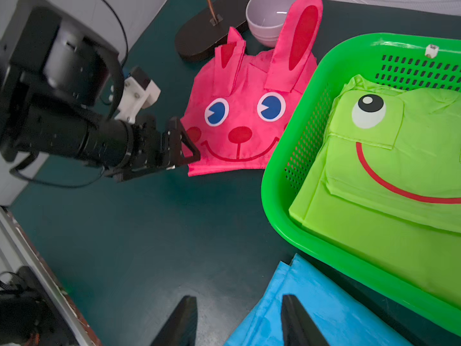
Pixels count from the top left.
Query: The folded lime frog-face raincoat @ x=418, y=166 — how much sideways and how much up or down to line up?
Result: 208 mm to the right, then 1 mm up
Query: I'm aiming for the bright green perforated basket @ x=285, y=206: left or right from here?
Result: Right
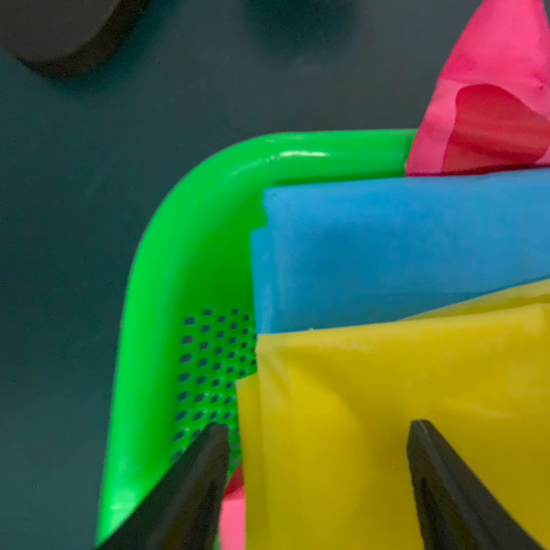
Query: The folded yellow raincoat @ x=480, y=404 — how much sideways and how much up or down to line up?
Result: 49 mm to the right, then 11 mm up
